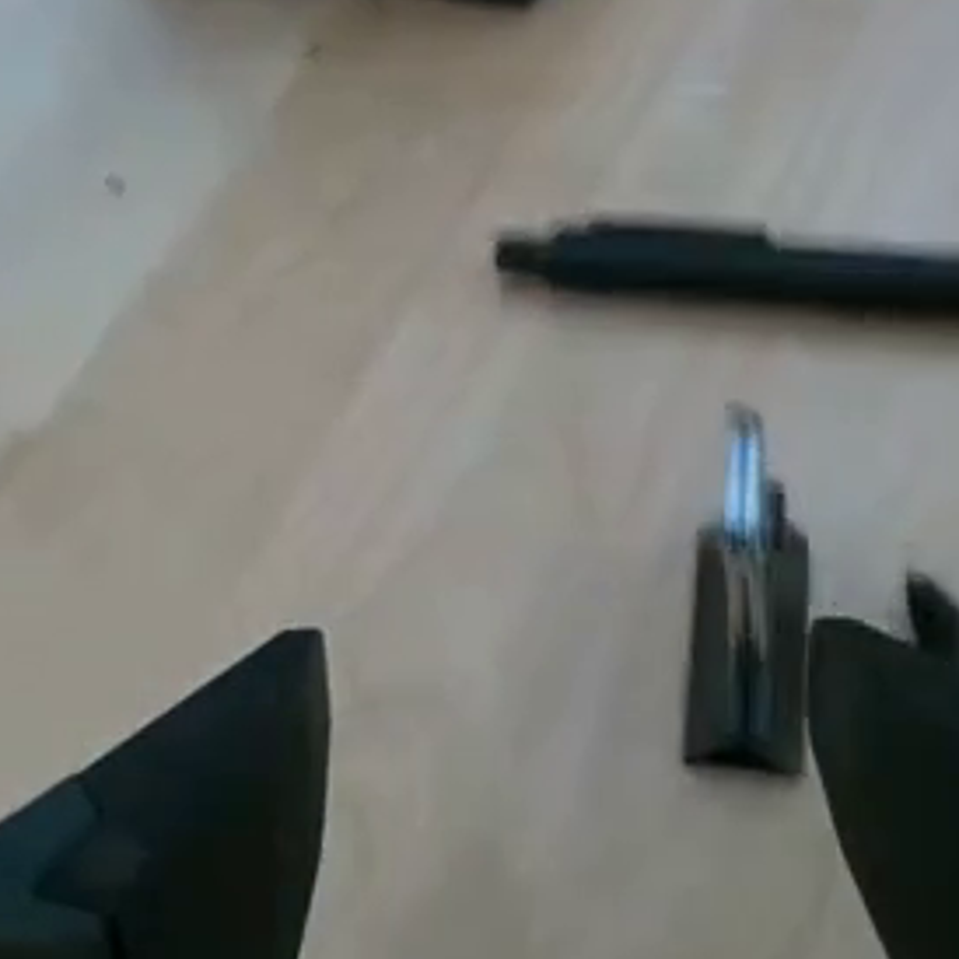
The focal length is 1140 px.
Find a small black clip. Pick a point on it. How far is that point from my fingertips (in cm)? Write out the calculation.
Where the fingertips would meet: at (558, 662), depth ≈ 11.0 cm
Small black clip: at (743, 624), depth ≈ 14.6 cm
Ahead = object depth - fingertip depth = 14.6 - 11.0 = 3.6 cm
Right of the fingertips ≈ 2.7 cm
Down from the fingertips ≈ 0.2 cm
Distance = √(ahead² + right² + down²) = √(3.6² + 2.7² + 0.2²) = 4.5 cm
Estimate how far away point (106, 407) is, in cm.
19.1
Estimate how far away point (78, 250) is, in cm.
20.9
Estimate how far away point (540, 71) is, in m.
0.21
